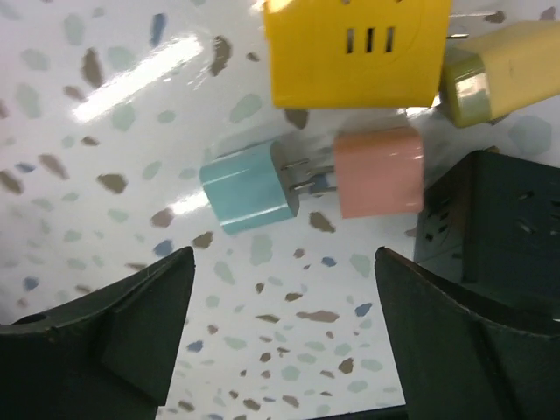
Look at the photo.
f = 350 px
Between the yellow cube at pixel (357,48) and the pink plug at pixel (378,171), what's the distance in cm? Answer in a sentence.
The estimated distance from the pink plug at pixel (378,171) to the yellow cube at pixel (357,48) is 6.6 centimetres.
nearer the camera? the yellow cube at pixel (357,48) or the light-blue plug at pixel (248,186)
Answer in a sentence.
Of the yellow cube at pixel (357,48) and the light-blue plug at pixel (248,186), the shallower in depth is the yellow cube.
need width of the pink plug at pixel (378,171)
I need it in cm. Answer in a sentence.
The breadth of the pink plug at pixel (378,171) is about 4.1 centimetres.
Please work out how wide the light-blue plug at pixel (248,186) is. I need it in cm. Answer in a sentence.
The light-blue plug at pixel (248,186) is approximately 5.2 centimetres in width.
